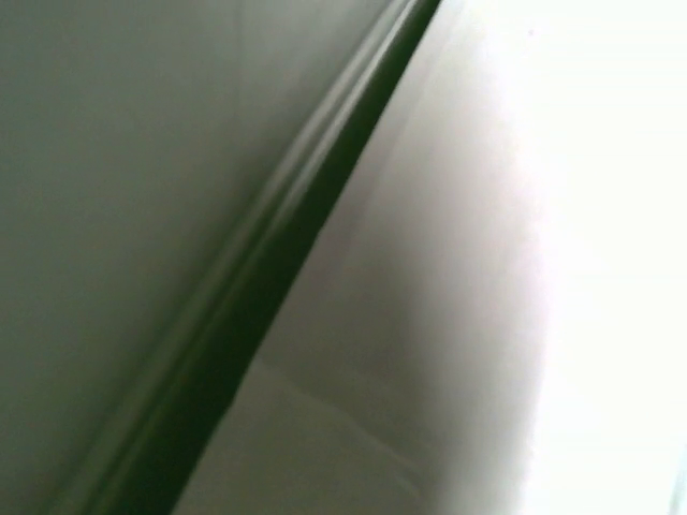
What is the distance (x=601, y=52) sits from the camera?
0.175 meters

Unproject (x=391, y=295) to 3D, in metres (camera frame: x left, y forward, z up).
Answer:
(-0.020, 0.155, -0.013)

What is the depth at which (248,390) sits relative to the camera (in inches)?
5.92

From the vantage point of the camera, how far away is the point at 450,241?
159 millimetres

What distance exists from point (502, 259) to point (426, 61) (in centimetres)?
9.0

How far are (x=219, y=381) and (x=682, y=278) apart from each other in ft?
0.577

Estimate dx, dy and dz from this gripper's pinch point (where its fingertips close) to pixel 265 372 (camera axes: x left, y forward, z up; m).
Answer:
(0.027, 0.059, -0.006)

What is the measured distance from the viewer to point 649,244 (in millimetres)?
157

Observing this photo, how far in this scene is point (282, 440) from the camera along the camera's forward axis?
146 millimetres

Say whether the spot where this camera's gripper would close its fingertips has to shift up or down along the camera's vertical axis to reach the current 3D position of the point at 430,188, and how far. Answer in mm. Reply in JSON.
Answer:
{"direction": "up", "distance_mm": 63}

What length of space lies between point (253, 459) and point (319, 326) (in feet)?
0.167

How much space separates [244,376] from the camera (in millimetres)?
154

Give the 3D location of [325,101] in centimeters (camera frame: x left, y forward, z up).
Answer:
(0.5, 17.7, 6.6)

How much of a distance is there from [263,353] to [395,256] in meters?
0.060

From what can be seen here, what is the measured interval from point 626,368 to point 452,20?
15.6cm

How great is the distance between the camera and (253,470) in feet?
0.475

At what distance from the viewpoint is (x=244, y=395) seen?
0.150 meters

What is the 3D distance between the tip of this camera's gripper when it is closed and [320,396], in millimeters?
58

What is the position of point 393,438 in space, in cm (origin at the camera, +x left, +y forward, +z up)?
(-1.9, 14.5, -6.2)

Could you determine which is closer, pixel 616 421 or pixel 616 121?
pixel 616 421

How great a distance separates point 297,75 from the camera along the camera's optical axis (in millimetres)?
178

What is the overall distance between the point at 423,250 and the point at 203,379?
95 mm

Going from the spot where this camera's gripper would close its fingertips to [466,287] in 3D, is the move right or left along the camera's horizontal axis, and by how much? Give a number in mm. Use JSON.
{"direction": "right", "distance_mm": 46}
